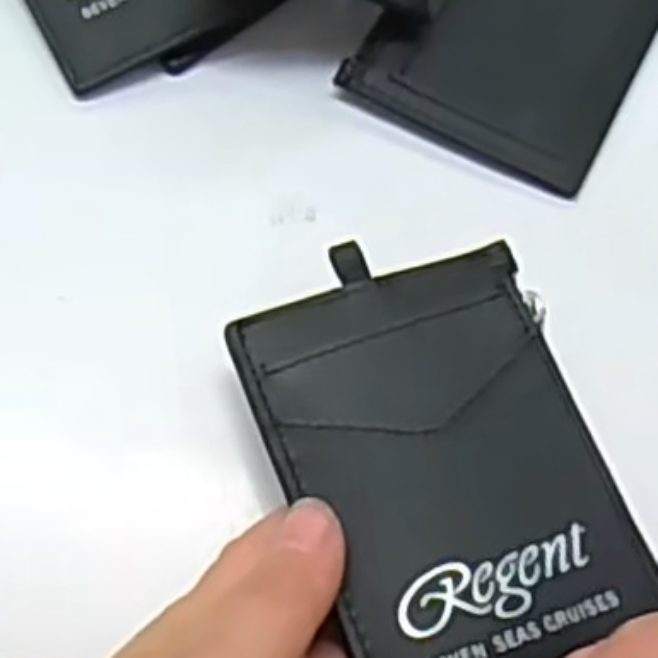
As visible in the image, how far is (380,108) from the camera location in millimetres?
319

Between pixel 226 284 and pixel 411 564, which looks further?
pixel 226 284

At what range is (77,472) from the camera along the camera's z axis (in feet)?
0.91

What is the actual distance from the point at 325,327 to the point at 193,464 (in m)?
0.05

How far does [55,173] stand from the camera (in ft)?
1.02

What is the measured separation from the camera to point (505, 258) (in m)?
0.29

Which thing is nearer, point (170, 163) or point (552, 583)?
point (552, 583)

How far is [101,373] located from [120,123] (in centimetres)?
7.5

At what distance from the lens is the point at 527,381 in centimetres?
26.7

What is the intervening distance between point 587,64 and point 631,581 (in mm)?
152

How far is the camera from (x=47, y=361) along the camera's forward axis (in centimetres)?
28.6

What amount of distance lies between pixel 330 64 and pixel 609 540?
0.15 m

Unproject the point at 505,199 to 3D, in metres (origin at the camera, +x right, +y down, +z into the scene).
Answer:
(0.048, -0.035, 0.313)

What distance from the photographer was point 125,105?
319mm

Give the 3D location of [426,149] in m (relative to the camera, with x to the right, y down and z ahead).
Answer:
(0.027, -0.049, 0.315)

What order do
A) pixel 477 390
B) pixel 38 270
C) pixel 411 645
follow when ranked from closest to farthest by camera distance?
pixel 411 645 < pixel 477 390 < pixel 38 270

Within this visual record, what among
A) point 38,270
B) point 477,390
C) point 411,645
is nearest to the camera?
point 411,645

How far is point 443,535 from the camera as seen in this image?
251 millimetres

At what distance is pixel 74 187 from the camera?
12.16 inches

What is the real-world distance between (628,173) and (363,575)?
0.14 meters

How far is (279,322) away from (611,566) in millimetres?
91

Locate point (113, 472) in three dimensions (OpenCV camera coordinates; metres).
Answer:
(-0.052, 0.034, 0.277)

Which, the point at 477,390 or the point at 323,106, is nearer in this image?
the point at 477,390
